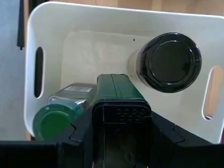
At what distance from the camera does the glossy black-lidded jar @ <167, 61> appear? Answer in a sentence.
Along the camera's viewing axis, the glossy black-lidded jar @ <167, 61> is 11.0 cm out.
How far away from the viewer does the spot at pixel <133, 121> sit? Answer in a sentence.
The camera sees the spot at pixel <133, 121> at a depth of 7.8 cm.
am i right that the spot at pixel <185, 94> is further from camera than the spot at pixel <19, 55>
no
distance camera the spot at pixel <191, 116>
Answer in a sentence.
The camera sees the spot at pixel <191, 116> at a depth of 19.6 cm.
Say whether the spot at pixel <35, 91> sits closer to the lens than the spot at pixel <95, 112> does.
no
Distance from the spot at pixel <19, 55> to the glossy black-lidded jar @ <167, 61>? Answer in a sentence.
The straight-line distance between the glossy black-lidded jar @ <167, 61> and the spot at pixel <19, 55> is 121.2 cm.
